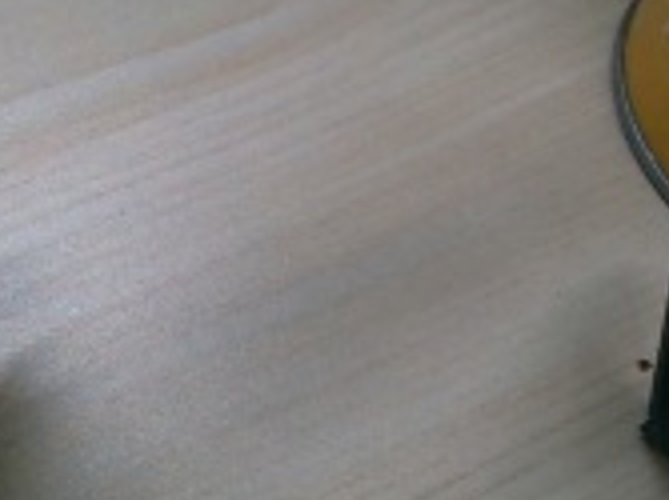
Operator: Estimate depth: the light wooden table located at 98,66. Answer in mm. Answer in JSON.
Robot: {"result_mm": 128}
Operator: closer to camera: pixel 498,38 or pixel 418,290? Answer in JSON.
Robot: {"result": "pixel 418,290"}
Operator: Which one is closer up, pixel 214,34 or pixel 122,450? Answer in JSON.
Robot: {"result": "pixel 122,450"}
